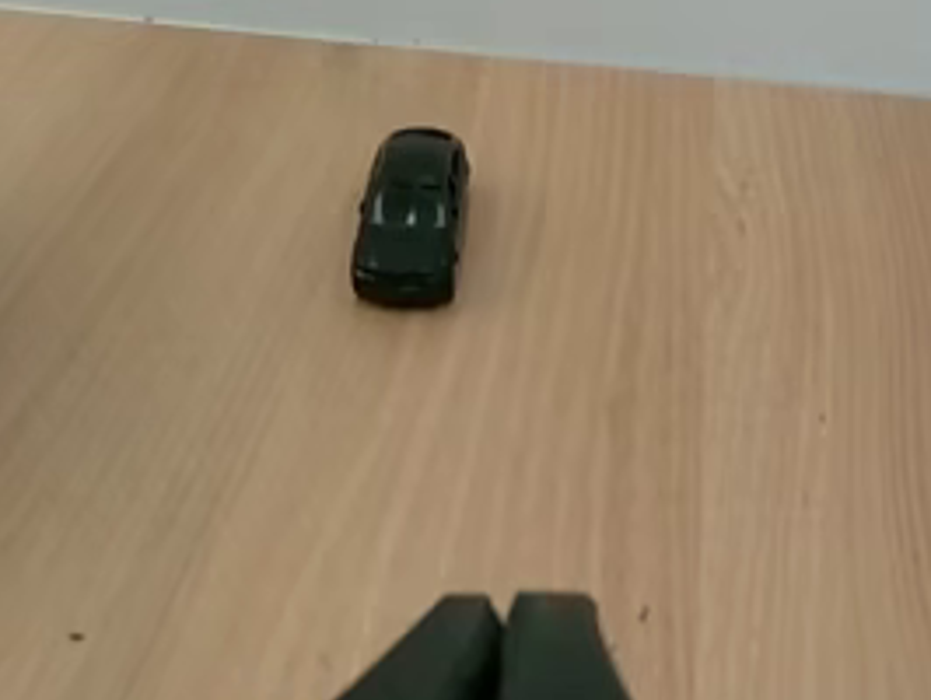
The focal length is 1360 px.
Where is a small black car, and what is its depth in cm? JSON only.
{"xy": [421, 173], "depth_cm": 37.7}
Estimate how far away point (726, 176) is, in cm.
43.1
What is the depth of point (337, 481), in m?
0.306
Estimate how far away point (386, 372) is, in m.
0.339
